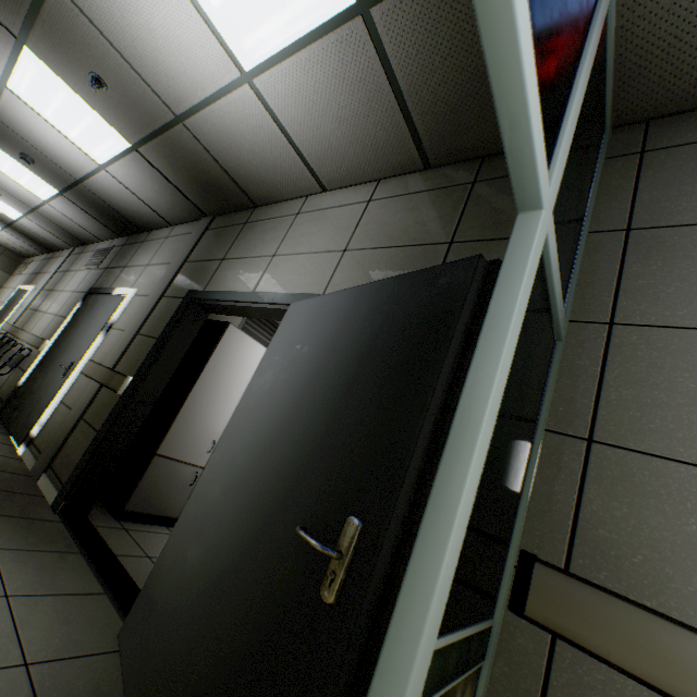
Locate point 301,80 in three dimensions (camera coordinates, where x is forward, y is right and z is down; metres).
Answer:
(2.26, -0.31, -1.74)

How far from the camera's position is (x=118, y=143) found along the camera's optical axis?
3.69 m

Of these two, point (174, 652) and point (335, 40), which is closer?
point (174, 652)

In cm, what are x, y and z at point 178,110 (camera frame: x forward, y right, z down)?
(293, -143, -200)

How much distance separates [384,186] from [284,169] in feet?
3.19

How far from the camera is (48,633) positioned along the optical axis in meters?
1.63

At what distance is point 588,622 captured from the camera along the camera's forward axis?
0.99 m

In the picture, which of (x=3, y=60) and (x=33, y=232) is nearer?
(x=3, y=60)

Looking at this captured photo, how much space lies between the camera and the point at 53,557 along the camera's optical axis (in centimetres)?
223

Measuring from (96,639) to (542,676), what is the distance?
200cm

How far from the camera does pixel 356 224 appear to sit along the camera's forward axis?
8.64 feet

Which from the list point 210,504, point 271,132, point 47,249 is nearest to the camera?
point 210,504

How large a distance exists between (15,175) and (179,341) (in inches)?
202

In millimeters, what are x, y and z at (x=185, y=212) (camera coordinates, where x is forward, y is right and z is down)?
(4473, -2090, -1740)

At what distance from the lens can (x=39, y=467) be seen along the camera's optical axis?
3.34 metres

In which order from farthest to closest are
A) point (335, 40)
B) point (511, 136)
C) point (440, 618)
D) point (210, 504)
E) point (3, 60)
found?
point (3, 60), point (335, 40), point (210, 504), point (511, 136), point (440, 618)

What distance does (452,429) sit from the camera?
0.76m

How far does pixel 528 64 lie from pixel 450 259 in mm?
1331

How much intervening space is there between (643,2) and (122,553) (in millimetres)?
4313

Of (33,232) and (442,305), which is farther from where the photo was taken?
(33,232)

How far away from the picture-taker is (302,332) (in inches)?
79.0

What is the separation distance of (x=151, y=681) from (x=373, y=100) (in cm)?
312

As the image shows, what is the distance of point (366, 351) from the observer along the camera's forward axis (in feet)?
4.75
